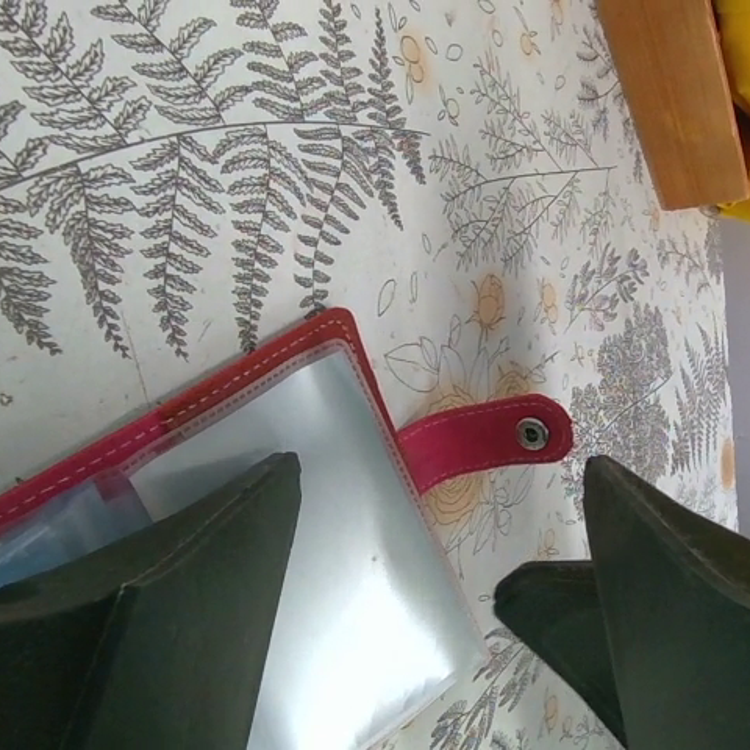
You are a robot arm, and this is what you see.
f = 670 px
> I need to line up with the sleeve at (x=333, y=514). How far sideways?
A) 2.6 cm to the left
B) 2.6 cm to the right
A
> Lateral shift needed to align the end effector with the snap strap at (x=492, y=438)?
1.4 cm to the right
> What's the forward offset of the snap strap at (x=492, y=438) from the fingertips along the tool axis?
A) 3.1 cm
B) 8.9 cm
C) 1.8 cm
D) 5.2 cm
A
